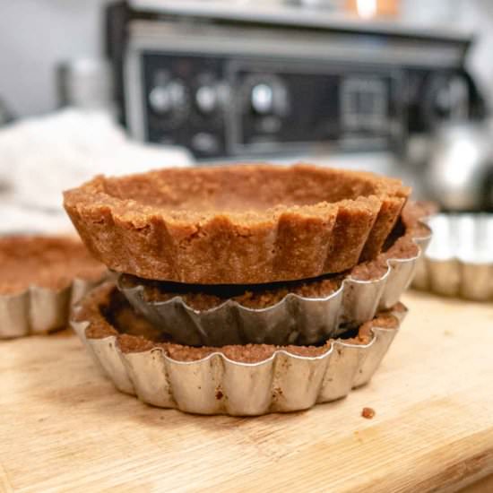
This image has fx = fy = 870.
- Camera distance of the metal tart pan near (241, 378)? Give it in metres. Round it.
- approx. 0.29 metres
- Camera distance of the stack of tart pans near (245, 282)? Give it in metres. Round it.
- approx. 0.29 metres
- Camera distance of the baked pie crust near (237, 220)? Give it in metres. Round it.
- approx. 0.28 metres
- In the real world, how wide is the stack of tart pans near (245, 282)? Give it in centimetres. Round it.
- approx. 12 centimetres
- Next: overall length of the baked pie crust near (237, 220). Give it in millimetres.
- approx. 109 millimetres
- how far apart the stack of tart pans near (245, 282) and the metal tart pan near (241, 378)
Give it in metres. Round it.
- approx. 0.03 metres
